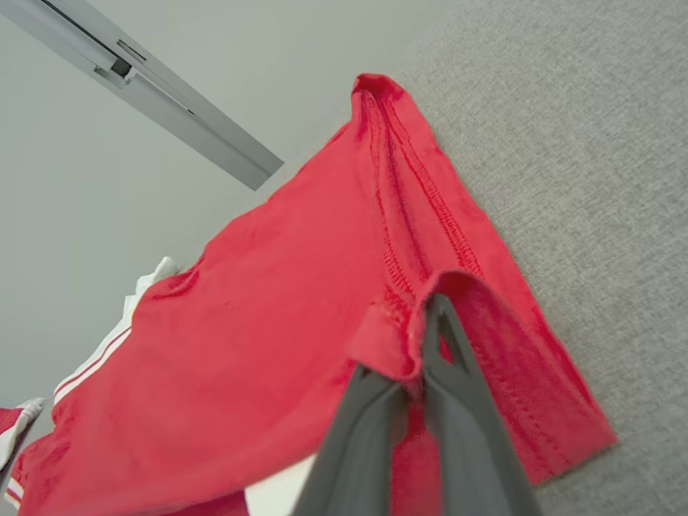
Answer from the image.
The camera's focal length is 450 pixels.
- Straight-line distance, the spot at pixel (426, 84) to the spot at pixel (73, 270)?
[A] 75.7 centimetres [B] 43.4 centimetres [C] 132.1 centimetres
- [A]
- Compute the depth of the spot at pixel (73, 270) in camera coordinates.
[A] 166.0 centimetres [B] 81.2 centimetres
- [B]
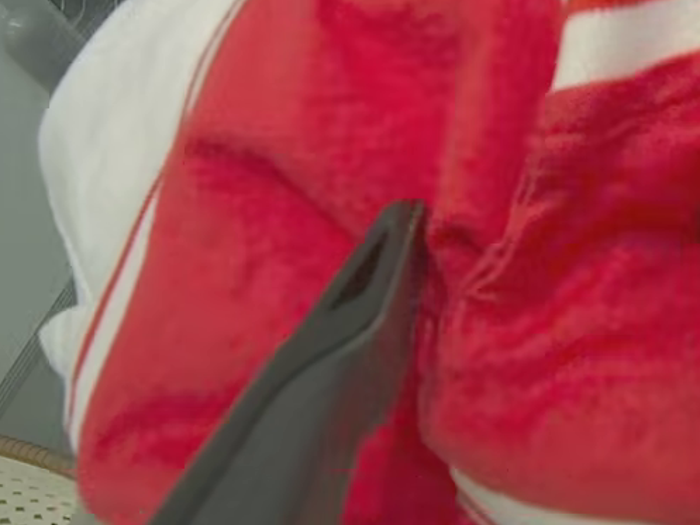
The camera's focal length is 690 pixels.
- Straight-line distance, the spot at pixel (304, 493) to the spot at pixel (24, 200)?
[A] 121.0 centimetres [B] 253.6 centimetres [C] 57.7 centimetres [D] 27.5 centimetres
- [C]
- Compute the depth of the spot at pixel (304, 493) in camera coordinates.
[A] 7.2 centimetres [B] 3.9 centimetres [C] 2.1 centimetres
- [A]
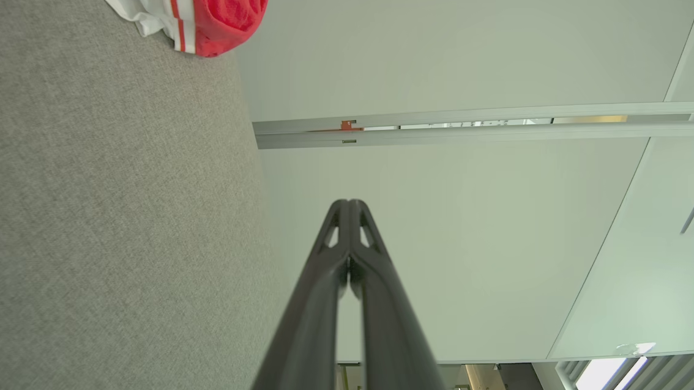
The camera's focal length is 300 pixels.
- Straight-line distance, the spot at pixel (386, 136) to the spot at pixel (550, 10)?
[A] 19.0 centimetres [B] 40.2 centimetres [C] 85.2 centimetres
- [B]
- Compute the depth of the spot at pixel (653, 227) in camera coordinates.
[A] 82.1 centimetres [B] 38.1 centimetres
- [A]
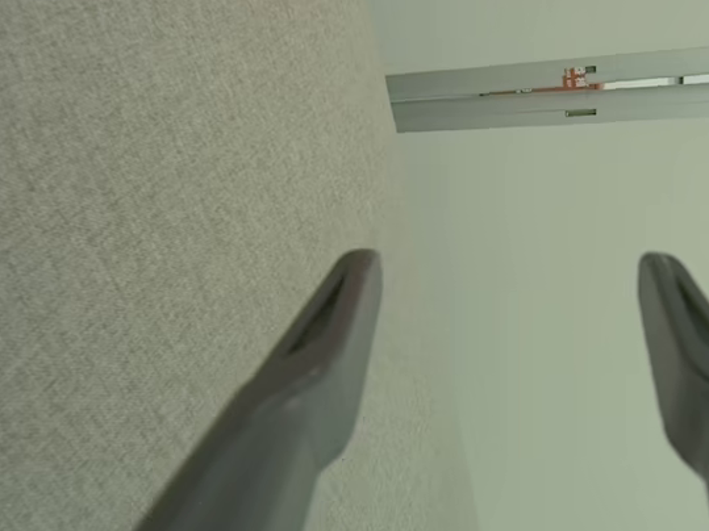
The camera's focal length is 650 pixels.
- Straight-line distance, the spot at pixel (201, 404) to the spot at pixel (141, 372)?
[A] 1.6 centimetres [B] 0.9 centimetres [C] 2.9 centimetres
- [C]
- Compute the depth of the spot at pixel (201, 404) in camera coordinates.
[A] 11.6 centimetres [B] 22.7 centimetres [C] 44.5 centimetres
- [B]
